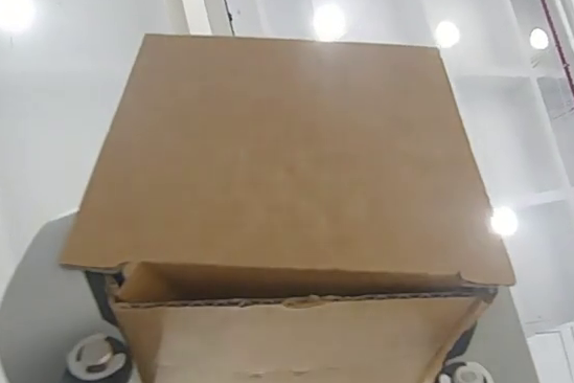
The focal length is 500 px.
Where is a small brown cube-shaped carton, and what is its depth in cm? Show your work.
Pixel: (282, 216)
Opposite edges: (69, 235), (495, 235)
Span in pixels = 495 - 69 = 426 px
True span ≈ 8.1 cm
Distance = focal length · true span / span in pixels = 500 · 8.1 / 426 = 9.5 cm
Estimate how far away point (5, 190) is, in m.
5.283
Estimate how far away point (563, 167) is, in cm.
805.1
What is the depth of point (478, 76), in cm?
756.7
